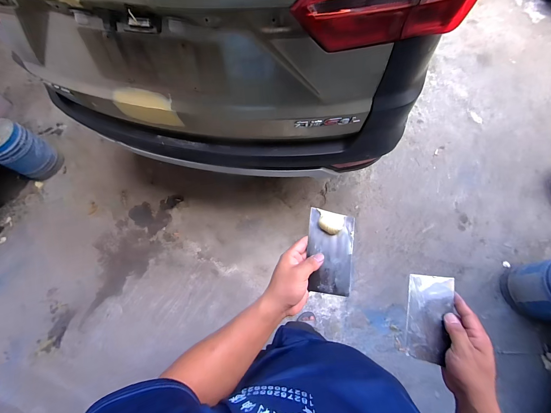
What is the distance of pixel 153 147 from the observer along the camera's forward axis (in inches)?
41.17

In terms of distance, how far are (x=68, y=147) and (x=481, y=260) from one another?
2957 millimetres

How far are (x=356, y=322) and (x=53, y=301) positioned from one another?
163.7 centimetres

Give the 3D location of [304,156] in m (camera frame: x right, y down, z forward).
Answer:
(0.111, -0.192, 0.961)

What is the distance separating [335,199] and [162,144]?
3.485ft

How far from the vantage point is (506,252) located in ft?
4.83

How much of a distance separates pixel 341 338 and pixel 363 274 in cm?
36.2

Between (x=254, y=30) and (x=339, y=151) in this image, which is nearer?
(x=254, y=30)

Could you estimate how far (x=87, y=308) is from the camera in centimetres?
133.6

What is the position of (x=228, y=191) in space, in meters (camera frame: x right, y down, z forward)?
(-0.301, -0.093, 1.590)

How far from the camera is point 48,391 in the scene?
45.87 inches

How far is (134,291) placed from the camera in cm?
139.6

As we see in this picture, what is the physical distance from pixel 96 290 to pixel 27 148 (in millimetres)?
1069

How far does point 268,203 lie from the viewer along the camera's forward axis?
1.62 m

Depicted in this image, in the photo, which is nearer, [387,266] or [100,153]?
[387,266]

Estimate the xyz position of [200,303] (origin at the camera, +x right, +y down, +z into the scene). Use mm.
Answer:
(-406, 527, 1367)

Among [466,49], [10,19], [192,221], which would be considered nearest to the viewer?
[10,19]

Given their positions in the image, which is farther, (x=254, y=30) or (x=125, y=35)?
(x=125, y=35)

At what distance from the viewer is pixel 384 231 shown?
150.2cm

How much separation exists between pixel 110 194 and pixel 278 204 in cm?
117.0

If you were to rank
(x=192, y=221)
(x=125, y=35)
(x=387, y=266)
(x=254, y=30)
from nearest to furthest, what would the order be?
(x=254, y=30) < (x=125, y=35) < (x=387, y=266) < (x=192, y=221)

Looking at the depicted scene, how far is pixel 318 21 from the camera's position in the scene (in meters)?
0.54

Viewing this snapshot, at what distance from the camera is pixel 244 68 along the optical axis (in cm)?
105.4
